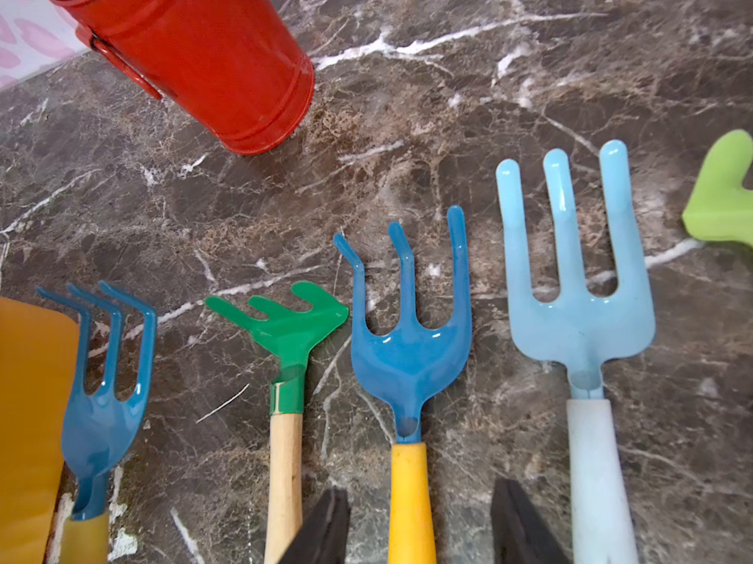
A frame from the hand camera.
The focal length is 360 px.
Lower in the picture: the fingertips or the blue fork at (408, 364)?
The fingertips are lower in the picture.

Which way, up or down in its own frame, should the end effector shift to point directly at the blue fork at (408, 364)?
Go down.

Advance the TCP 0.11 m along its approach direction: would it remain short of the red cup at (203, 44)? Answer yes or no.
yes

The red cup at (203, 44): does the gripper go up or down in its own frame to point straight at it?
Move the gripper up.

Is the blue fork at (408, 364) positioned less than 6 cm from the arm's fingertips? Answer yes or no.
no

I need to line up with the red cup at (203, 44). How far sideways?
About 123 mm to the left, I think.

